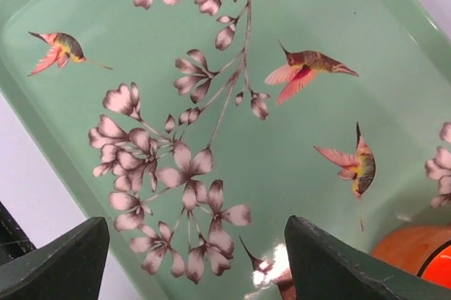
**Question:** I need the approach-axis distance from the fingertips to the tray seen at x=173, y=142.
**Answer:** 143 mm

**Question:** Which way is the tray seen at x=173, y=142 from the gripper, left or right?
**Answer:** left

